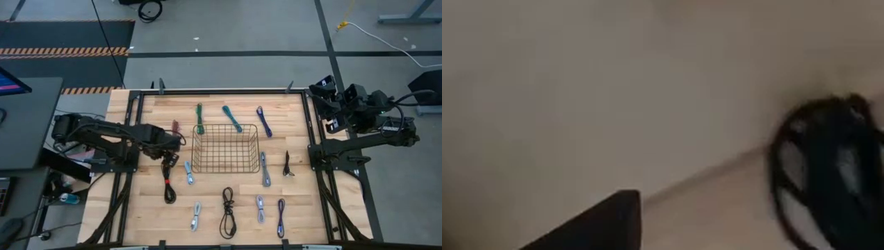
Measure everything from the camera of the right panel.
farther of the point at column 454, row 195 and the point at column 514, row 19 ... the point at column 454, row 195
distance from the point at column 514, row 19 to the point at column 454, row 195 ... 7 centimetres
depth order the point at column 585, row 234 vs the point at column 775, row 153 - farther ... the point at column 775, row 153
the point at column 705, row 135 z-depth ... 17 centimetres
camera-to-point at column 482, row 7 distance ... 17 centimetres
depth at the point at column 471, row 12 ... 17 centimetres
distance the point at column 705, row 135 to the point at column 471, row 12 ... 8 centimetres
distance the point at column 585, row 234 to the point at column 482, row 7 ... 11 centimetres
